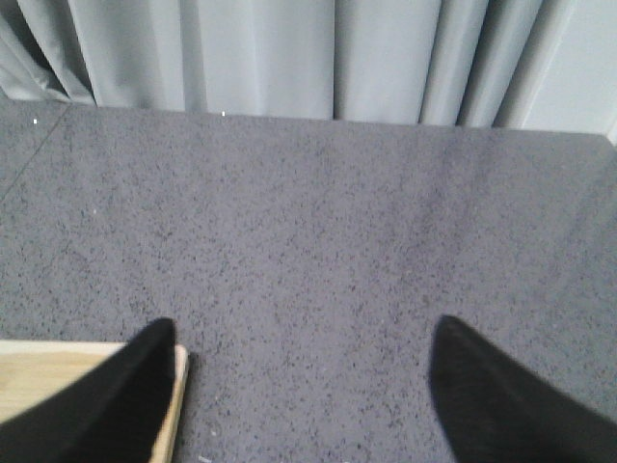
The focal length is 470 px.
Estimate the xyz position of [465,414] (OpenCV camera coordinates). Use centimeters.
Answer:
(3.2, 4.0, 9.9)

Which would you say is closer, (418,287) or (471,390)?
(471,390)

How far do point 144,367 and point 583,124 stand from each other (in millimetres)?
660

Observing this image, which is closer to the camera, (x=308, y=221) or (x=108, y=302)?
(x=108, y=302)

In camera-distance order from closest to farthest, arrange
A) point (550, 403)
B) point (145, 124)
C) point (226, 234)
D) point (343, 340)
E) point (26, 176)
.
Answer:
point (550, 403), point (343, 340), point (226, 234), point (26, 176), point (145, 124)

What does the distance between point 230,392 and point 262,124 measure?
13.72 inches

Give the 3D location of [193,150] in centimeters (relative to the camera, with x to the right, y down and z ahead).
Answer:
(-13.5, -8.0, 53.6)

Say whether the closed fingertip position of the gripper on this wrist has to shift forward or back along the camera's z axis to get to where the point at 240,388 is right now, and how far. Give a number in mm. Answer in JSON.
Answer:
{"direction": "forward", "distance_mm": 215}

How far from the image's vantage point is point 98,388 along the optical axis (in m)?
0.08

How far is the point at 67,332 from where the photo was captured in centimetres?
35.6

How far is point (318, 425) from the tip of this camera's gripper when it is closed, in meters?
0.23

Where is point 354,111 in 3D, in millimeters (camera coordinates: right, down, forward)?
(54, -141, 608)

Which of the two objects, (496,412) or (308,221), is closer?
(496,412)

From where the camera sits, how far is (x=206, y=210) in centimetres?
46.5

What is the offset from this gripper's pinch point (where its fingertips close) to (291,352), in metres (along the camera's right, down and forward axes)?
(-0.016, 0.067, 0.238)

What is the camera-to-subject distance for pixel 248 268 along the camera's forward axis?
0.41 m

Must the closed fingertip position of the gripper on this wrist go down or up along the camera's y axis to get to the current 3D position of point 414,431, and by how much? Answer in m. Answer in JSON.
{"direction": "down", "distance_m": 0.109}

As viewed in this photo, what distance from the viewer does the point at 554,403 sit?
0.254 ft

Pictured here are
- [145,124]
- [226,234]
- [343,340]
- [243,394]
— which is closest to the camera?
[243,394]

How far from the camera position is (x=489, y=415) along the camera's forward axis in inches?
3.48

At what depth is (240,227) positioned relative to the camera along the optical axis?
17.74 inches

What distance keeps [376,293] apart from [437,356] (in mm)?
288

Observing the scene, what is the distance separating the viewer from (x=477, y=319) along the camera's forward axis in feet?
1.27

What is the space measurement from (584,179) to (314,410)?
41.6cm

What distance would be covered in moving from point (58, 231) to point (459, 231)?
37.7 cm

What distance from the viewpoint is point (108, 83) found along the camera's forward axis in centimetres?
57.1

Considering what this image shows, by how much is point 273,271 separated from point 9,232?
0.789ft
